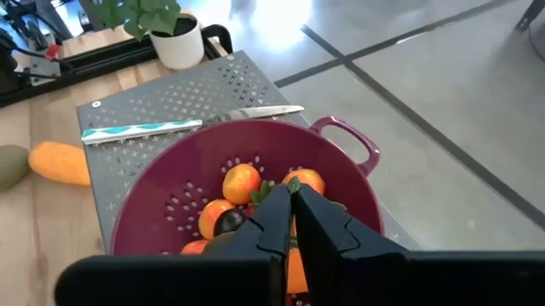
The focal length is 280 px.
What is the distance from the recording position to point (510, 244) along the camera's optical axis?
1169 mm

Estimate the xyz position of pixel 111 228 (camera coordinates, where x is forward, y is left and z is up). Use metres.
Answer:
(0.229, 0.131, -0.064)

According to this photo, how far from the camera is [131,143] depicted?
0.926ft

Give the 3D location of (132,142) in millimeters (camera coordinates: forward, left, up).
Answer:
(283, 141, 9)

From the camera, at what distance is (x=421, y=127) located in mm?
1581

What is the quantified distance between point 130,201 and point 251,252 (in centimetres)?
13.5

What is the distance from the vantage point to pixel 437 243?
1182 millimetres

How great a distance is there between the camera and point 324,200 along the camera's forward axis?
8.8cm

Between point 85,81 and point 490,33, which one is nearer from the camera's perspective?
point 85,81

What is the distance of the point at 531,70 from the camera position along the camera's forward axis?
1835 mm

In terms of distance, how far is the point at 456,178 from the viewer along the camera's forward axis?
136.9 cm

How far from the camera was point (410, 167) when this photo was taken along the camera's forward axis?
4.669 feet

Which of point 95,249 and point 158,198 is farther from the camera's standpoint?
point 95,249

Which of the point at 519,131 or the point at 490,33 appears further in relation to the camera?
the point at 490,33

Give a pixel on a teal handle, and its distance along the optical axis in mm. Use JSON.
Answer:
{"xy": [146, 130], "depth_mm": 283}

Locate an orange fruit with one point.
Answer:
(306,180)

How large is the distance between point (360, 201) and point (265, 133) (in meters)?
0.083

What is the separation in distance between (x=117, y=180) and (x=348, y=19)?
2484 millimetres

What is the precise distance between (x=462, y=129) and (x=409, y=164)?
0.440 metres
